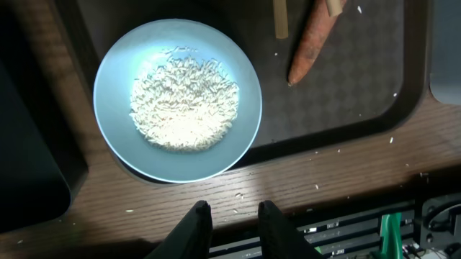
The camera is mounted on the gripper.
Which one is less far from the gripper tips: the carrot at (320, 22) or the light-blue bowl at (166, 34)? the light-blue bowl
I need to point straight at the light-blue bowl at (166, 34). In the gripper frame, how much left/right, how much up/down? left by 49 mm, then up by 60 mm
